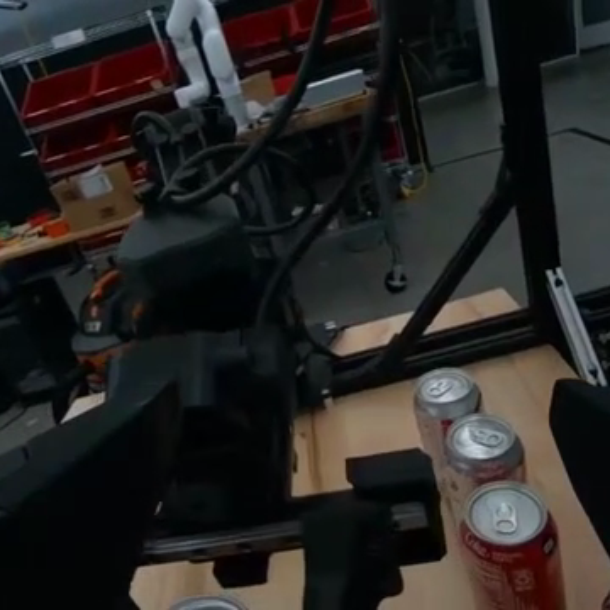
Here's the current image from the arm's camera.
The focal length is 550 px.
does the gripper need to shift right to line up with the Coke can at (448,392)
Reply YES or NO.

YES

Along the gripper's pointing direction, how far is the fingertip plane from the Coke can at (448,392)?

Along the gripper's pointing direction, the Coke can at (448,392) lies ahead of the fingertips by 35.0 cm.

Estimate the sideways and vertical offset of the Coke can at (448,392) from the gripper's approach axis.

The sideways and vertical offset from the gripper's axis to the Coke can at (448,392) is 10.4 cm right and 18.7 cm down.

